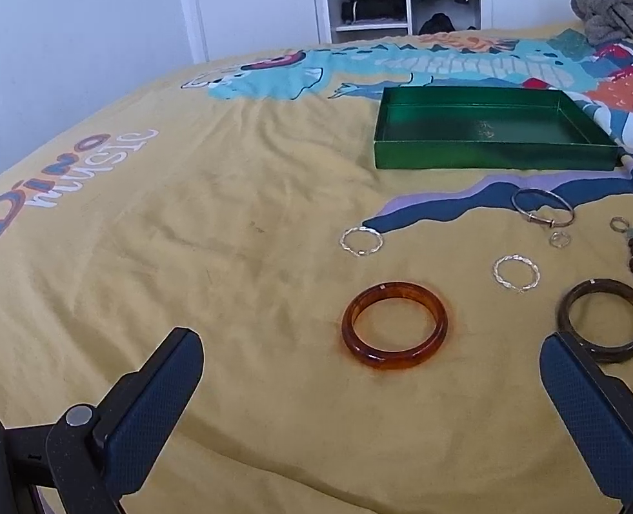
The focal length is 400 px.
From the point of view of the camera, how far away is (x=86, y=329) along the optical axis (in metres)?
0.304

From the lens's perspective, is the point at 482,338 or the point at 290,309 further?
the point at 290,309

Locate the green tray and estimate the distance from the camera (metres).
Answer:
(492, 161), 0.408 metres

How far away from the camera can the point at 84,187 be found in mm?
540

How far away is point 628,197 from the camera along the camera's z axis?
0.332 metres

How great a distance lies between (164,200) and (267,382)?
29.6 cm

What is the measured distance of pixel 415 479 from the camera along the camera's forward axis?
19.7 cm

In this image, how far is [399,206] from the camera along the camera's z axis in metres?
0.386

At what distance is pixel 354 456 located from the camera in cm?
21.5

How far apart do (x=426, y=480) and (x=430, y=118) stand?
497 mm

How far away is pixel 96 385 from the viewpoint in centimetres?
25.9

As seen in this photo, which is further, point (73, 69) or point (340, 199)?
point (73, 69)

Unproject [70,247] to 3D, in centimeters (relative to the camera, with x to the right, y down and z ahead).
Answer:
(-28.7, -0.3, 39.8)

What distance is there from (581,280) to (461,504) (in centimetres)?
20.1

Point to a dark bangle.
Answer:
(605, 320)

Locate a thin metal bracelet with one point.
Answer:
[544,207]

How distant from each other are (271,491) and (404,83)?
699 millimetres

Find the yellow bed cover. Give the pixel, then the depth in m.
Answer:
[168, 278], 0.346 m

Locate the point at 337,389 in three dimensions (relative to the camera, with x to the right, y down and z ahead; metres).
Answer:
(0.012, 0.087, 0.251)

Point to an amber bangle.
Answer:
[395,329]

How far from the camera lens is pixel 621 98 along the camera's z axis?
0.503 meters

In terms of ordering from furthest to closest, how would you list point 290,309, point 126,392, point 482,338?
point 290,309 > point 482,338 > point 126,392
